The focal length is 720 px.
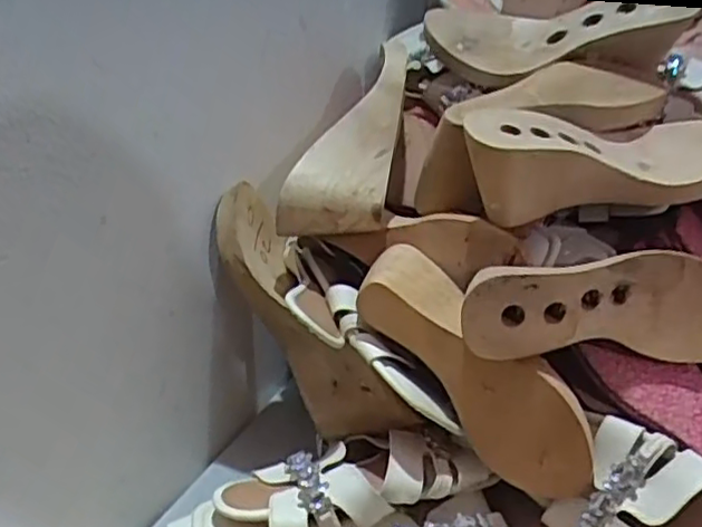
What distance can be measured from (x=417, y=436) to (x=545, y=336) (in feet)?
0.439

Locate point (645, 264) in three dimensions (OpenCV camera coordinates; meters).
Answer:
(0.205, 0.000, 0.498)

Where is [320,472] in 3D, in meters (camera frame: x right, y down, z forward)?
(-0.021, 0.148, 0.509)

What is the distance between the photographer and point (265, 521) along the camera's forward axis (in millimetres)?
479

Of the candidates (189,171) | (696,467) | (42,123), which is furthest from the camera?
(189,171)

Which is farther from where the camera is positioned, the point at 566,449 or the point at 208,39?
the point at 208,39

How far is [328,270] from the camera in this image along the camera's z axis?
0.641 metres

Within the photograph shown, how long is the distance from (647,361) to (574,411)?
0.085 metres

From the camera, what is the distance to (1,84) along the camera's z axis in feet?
1.323

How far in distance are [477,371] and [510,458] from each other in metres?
0.069

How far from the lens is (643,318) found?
20.30 inches

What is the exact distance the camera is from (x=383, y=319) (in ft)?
1.702

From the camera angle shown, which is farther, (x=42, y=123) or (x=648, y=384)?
(x=648, y=384)

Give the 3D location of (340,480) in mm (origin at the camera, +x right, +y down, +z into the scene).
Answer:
(-7, 151, 498)

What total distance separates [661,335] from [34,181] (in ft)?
1.434

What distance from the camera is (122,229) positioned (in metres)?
0.500

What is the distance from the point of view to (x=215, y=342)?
625mm

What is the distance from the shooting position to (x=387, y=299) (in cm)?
51.3

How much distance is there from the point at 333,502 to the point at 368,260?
20.6 cm

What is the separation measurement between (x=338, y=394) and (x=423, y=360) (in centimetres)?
8.7

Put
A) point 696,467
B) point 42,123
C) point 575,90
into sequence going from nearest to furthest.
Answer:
point 42,123
point 696,467
point 575,90

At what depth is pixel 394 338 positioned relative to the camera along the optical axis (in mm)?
520

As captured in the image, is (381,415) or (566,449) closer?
(566,449)
